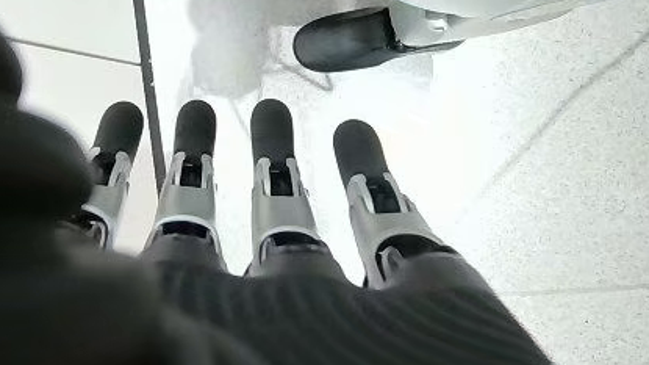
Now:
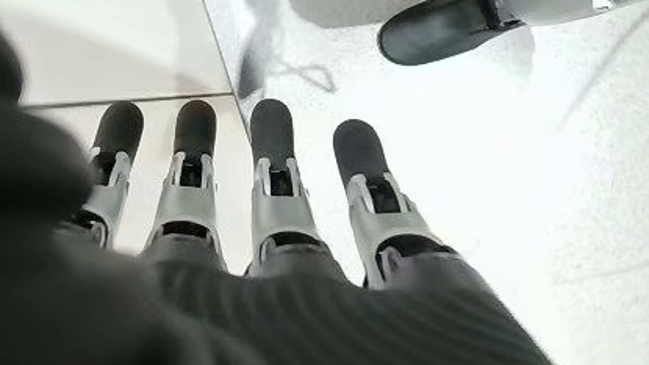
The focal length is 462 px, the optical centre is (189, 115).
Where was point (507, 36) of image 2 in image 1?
[408, 58]
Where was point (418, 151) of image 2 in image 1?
[311, 153]
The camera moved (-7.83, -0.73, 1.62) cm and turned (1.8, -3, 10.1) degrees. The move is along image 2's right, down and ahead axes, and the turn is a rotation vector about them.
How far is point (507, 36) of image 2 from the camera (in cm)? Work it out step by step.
In image 1: (408, 58)
Lens distortion: small
Without the rotation = (408, 58) rotated by (-1.8, 3, -10.1) degrees = (425, 31)
Shift in x = 425 − 507 = -82 px
Pixels from centre = 425 − 189 = 236 px
Depth = (focal length × move right − pixels from centre × move ahead) ÷ shift = (462 × (-7.83) − 236 × 1.62) ÷ (-82) = (-3617.46 − 382.32) ÷ (-82) = -3999.78 ÷ (-82) = 48.8 cm
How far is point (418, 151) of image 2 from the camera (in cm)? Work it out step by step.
In image 1: (311, 153)
Lens distortion: small
Without the rotation = (311, 153) rotated by (-1.8, 3, -10.1) degrees = (344, 144)
Shift in x = 344 − 418 = -74 px
Pixels from centre = 344 − 189 = 155 px
Depth = (focal length × move right − pixels from centre × move ahead) ÷ shift = (462 × (-7.83) − 155 × 1.62) ÷ (-74) = (-3617.46 − 251.1) ÷ (-74) = -3868.56 ÷ (-74) = 52.3 cm
